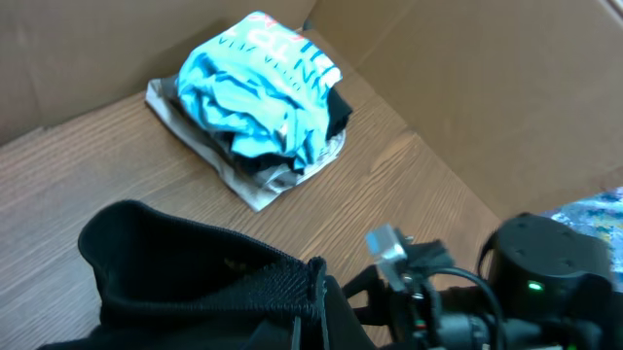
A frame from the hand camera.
Width-wise, the cloth at (258, 78) comes in at 22.4 cm.
